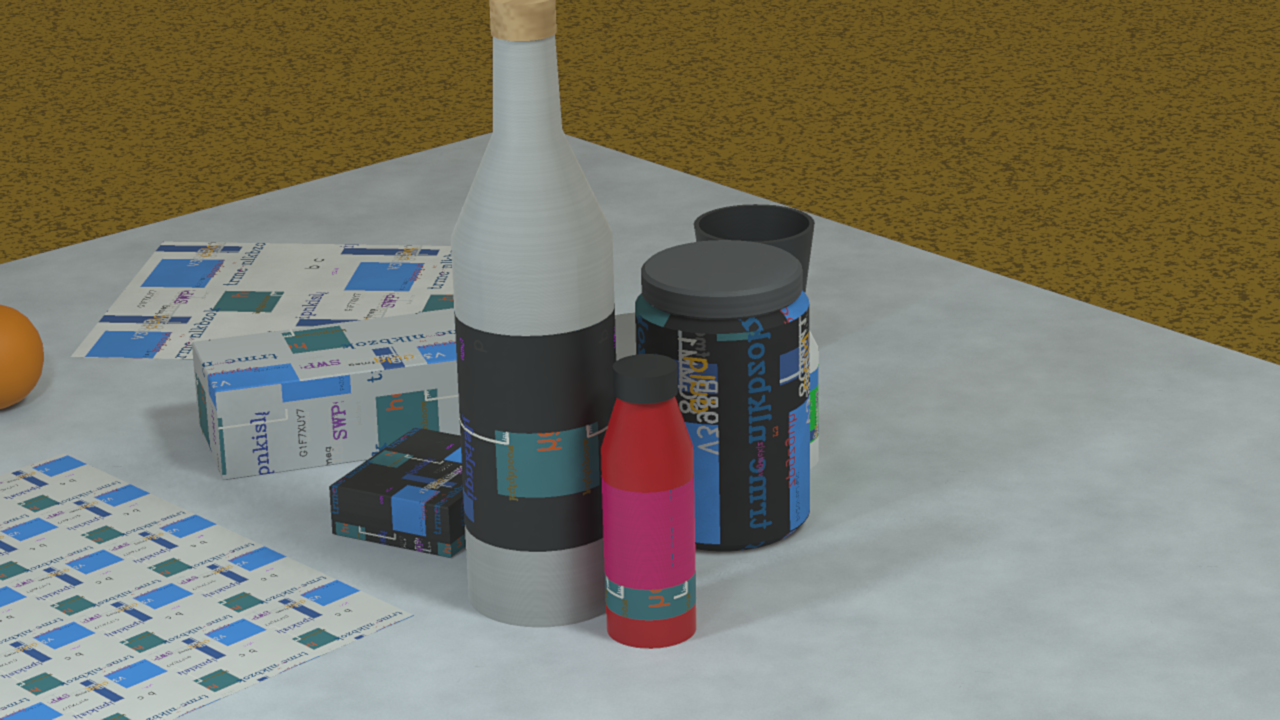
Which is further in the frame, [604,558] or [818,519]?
[818,519]

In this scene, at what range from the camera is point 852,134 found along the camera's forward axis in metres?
5.162

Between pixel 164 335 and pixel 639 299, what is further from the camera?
pixel 164 335

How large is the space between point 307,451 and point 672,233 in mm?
429

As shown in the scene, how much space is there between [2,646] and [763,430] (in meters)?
0.384

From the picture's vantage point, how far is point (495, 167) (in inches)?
53.61

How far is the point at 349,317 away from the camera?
1825 mm

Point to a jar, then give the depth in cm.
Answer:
(736, 382), 145.8 cm

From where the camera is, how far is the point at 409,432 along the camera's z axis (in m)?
1.579

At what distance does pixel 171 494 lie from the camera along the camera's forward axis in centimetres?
158.1

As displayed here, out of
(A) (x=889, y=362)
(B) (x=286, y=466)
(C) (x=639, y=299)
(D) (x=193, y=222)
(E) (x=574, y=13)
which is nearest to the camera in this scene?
(C) (x=639, y=299)

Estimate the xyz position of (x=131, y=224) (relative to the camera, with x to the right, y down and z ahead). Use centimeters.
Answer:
(-82.4, -22.0, 479.8)

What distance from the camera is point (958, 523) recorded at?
1.522 meters

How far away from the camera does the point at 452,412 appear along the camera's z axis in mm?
1622

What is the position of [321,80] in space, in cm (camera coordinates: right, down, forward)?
(-59.8, -52.5, 556.2)

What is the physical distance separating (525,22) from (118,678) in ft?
1.181

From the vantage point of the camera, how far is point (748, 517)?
4.873 feet

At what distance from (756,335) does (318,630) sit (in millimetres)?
256
